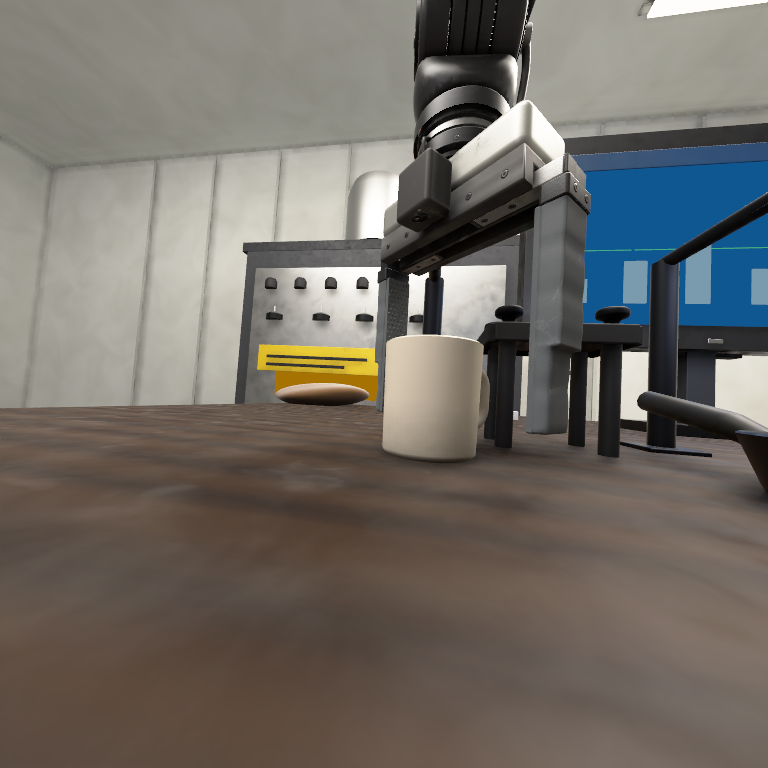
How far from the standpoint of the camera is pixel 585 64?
6.110ft

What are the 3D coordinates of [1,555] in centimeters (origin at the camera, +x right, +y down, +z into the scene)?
(-9.0, 4.0, 6.9)

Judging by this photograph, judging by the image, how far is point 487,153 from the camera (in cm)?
17.0

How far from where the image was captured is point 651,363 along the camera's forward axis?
1.182 ft

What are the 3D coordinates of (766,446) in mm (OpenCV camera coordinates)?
(199, 33, 153)

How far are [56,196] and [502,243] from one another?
177.42 inches

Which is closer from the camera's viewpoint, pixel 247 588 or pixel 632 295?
pixel 247 588

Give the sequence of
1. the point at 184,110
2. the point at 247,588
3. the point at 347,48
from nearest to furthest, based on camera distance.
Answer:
the point at 247,588
the point at 347,48
the point at 184,110

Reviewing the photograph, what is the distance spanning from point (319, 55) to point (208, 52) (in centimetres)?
73.4

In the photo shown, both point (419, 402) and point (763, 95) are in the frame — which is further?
point (763, 95)

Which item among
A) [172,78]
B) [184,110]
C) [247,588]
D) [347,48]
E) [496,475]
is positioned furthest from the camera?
[184,110]

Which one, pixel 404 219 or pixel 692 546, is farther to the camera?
pixel 404 219

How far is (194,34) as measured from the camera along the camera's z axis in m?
1.83

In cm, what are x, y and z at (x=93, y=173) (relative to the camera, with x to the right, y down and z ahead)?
(-296.4, -214.7, 300.6)

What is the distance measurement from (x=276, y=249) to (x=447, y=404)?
1639mm

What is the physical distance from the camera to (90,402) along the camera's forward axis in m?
2.86

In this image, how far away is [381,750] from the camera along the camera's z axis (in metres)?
0.04

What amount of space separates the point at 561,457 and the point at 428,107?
286 millimetres

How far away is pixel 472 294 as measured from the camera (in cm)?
134.4

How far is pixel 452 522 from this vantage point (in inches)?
4.12

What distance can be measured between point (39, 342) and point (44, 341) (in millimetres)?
64

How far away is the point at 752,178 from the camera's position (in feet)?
2.23

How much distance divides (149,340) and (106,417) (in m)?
3.14
